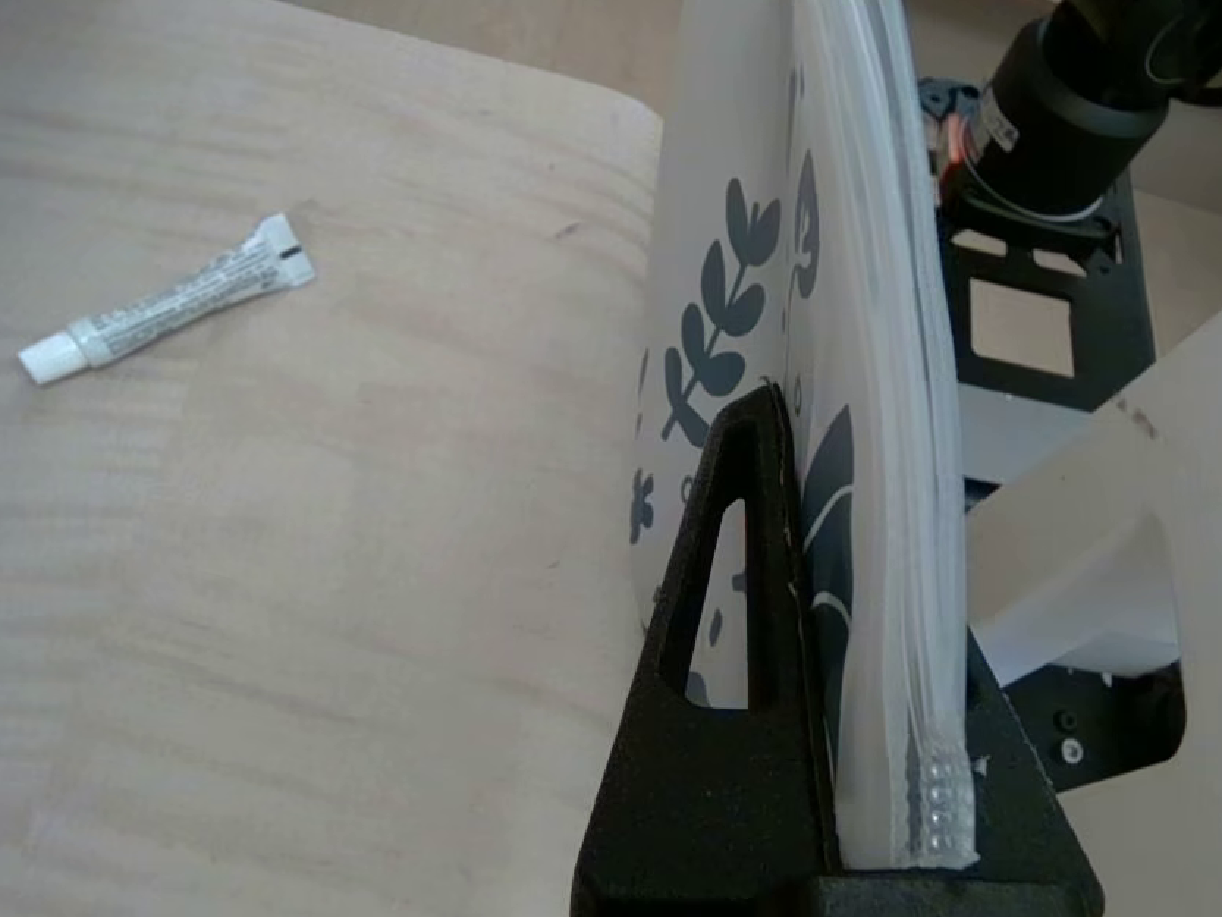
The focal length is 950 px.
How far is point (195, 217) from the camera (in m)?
0.28
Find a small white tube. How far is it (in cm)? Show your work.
Position in the image: (166, 301)
Edges: (31, 378), (301, 243)
Apparent size = sqrt((301 - 31)^2 + (378 - 243)^2) = 302 px
True size: about 7.6 cm
Distance from the camera = focal length * true size / apparent size = 950 * 7.6 / 302 = 23.9 cm
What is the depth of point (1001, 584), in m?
0.32
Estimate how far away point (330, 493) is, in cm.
25.0
